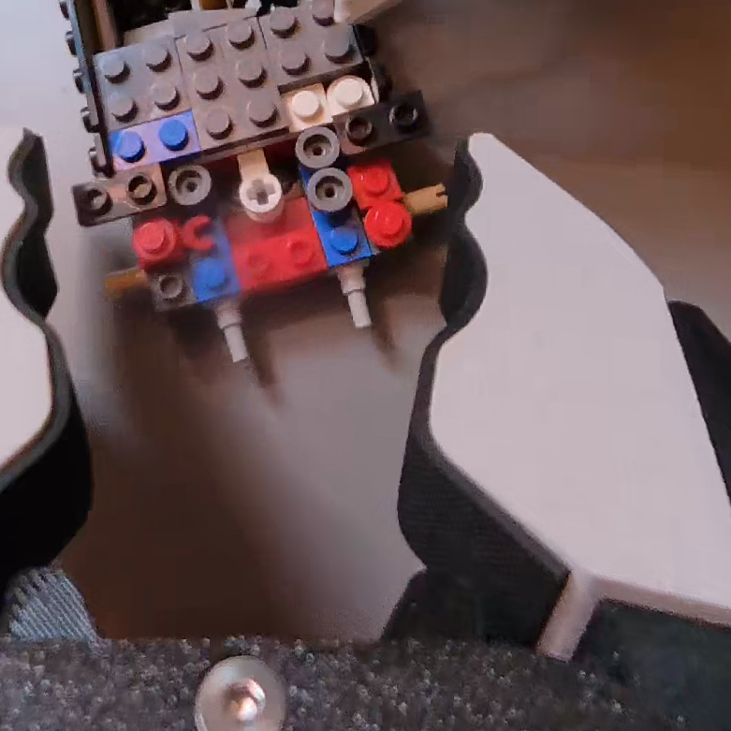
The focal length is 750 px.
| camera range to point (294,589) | 14.4 centimeters |
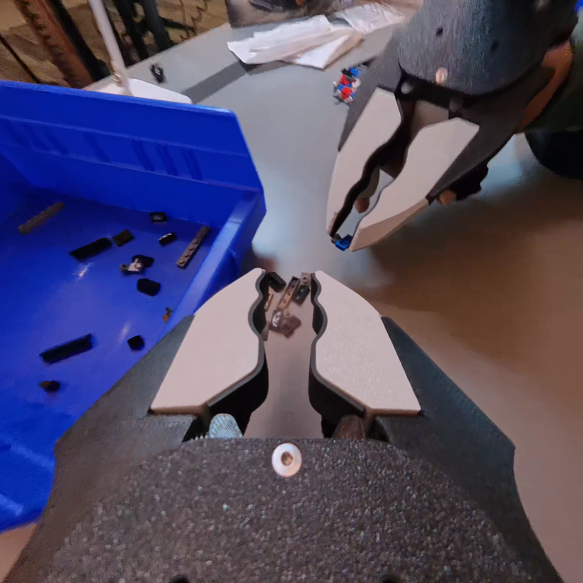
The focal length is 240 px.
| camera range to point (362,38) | 43.9 centimeters |
